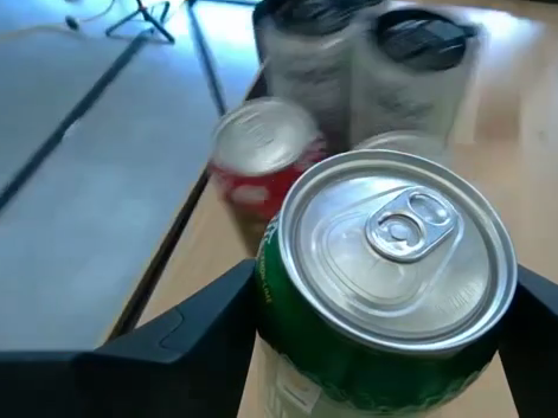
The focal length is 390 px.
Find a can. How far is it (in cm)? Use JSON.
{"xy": [385, 270], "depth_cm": 8.0}
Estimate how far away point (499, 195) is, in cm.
38.0
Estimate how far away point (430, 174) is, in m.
0.099
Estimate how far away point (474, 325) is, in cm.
7.6
